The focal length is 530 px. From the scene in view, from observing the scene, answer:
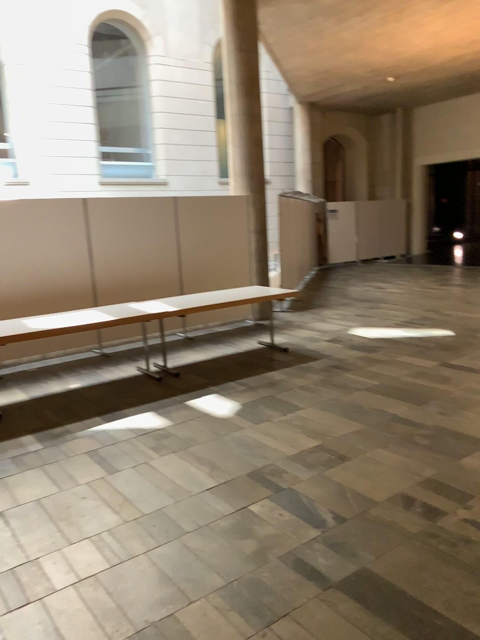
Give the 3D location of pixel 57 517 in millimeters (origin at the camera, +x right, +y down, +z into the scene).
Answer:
(-1002, 1130, 2936)

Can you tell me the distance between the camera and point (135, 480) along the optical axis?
3.32m

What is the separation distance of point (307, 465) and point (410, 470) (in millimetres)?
620

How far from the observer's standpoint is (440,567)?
235cm

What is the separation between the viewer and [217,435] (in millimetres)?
3947

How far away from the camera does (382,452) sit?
11.4ft

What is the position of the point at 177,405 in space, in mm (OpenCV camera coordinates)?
(-542, 811, 4684)

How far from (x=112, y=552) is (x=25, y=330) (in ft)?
8.53

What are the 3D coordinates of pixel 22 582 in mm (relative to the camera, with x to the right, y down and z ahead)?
(-980, 1220, 2406)

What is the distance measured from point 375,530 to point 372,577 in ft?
1.18

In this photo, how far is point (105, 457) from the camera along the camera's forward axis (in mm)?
3674

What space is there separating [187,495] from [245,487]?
1.12 feet

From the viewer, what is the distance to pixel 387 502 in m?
2.88

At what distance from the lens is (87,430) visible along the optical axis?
4199 millimetres

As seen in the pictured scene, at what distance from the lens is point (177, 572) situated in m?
2.42

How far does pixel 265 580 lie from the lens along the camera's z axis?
2.33 meters
